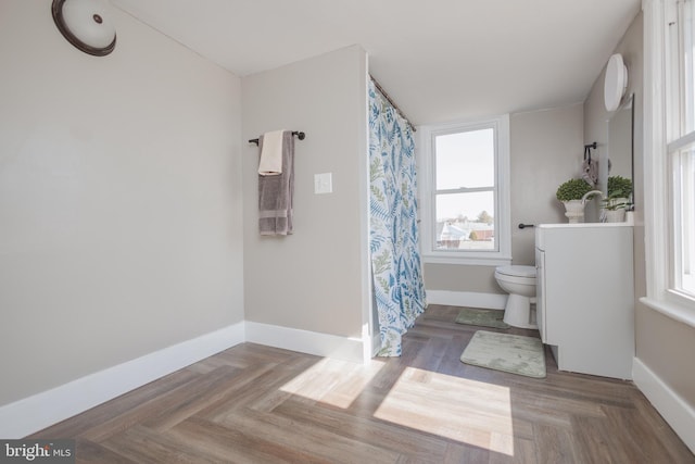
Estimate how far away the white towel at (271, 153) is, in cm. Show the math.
Edge pixels: (272, 131), (270, 175)
Real span ~ 30.6 cm
Span in pixels = sqrt((272 - 270)**2 + (175 - 131)**2) = 44 px
Focal length ~ 330 px
Distance from the camera = focal length * real span / span in pixels = 330 * 30.6 / 44 = 229.5 cm
